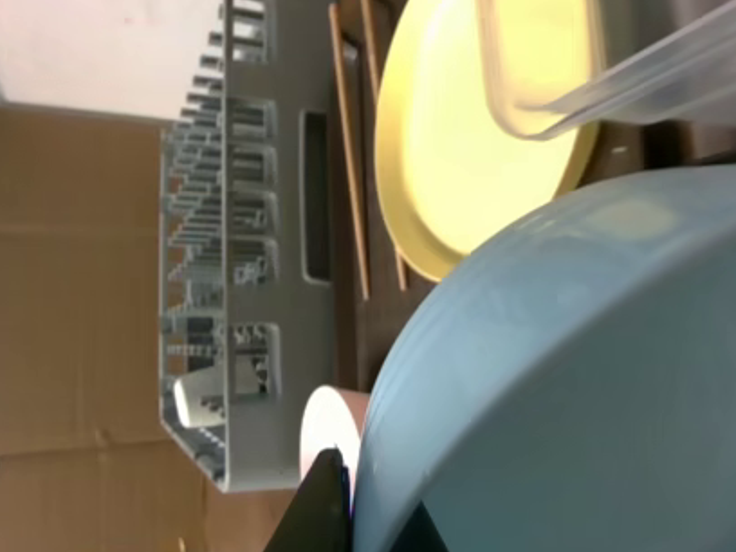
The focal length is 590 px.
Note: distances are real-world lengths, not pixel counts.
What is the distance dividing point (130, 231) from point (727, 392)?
42.32 inches

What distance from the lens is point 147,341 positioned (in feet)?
3.452

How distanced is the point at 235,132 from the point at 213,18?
1.178ft

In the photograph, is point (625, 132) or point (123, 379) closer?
point (625, 132)

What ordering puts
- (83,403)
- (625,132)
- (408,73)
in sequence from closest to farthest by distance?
(625,132) → (408,73) → (83,403)

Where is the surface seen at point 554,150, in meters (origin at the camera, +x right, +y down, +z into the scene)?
(0.083, -0.056, 0.264)

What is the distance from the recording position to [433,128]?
355 millimetres

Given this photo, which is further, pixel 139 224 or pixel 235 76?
pixel 139 224

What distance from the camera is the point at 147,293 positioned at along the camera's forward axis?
1.062m

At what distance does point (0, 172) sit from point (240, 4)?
0.717m

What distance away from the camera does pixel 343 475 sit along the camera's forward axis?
81 mm

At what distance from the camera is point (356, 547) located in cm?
6.5

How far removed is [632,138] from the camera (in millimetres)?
229

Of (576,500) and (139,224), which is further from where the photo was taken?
(139,224)

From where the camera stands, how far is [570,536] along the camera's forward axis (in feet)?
0.415

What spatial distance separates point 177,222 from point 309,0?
0.495 m

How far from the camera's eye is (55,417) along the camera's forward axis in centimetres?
98.0

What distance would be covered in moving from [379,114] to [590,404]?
0.987 ft

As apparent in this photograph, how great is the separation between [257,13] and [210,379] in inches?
14.63

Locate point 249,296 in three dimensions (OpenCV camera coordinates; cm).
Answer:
(-9.5, 1.7, 46.7)

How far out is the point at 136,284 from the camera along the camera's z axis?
1.055 metres

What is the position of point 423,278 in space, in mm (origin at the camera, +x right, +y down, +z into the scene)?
(34, 2, 371)

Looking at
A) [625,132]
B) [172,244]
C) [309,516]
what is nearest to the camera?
[309,516]
